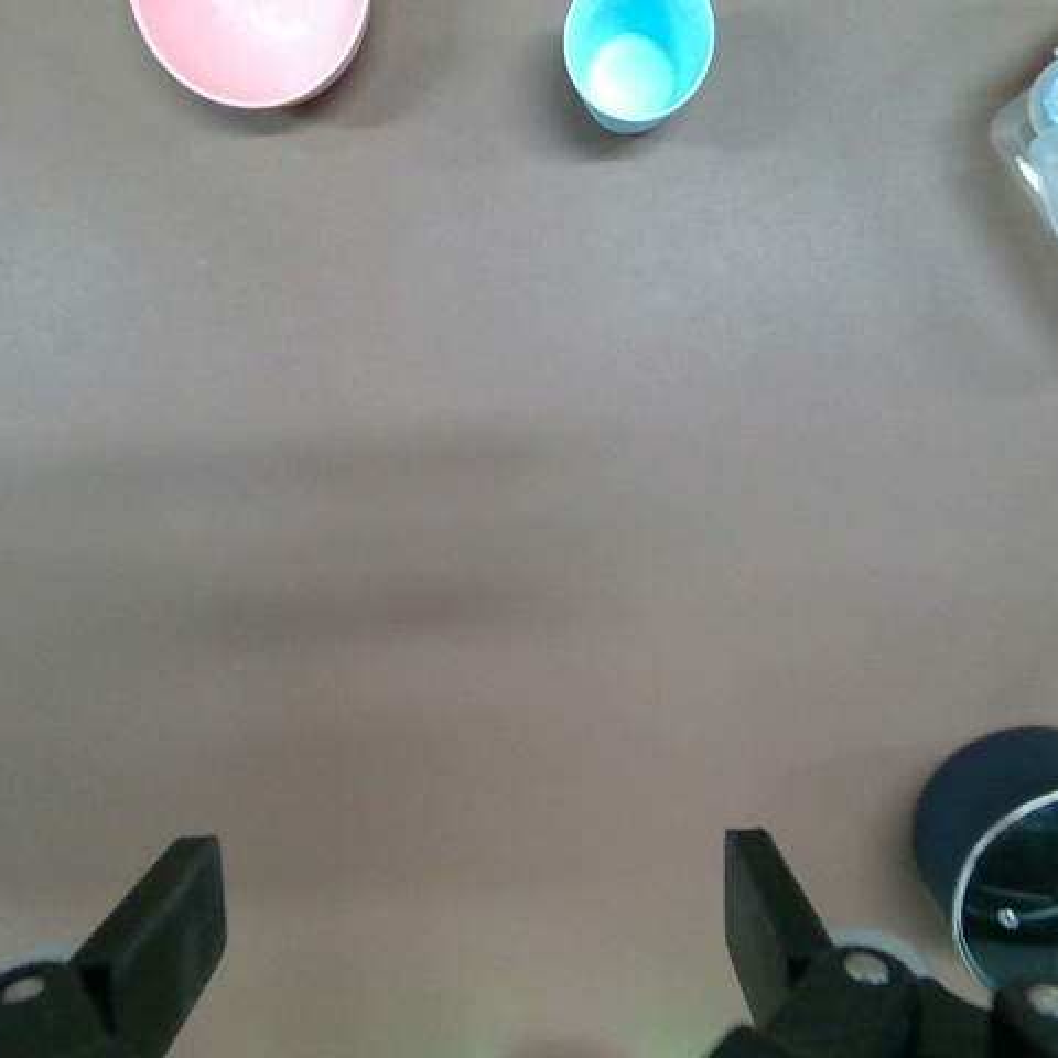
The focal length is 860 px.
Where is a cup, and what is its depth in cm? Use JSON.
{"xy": [640, 56], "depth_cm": 50.0}
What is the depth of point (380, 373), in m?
0.554
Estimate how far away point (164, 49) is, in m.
0.492
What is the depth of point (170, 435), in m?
0.572
